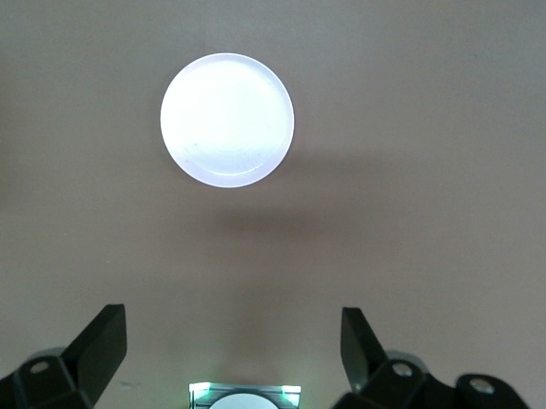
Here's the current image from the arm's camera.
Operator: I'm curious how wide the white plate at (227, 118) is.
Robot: 7.3 in
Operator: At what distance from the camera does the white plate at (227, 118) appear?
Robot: 20.5 in
